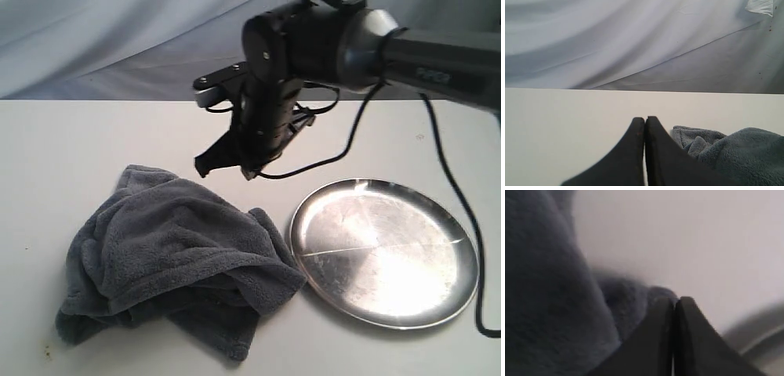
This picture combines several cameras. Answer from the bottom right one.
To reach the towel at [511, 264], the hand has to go left.
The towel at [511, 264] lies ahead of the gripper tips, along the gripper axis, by 3 centimetres.
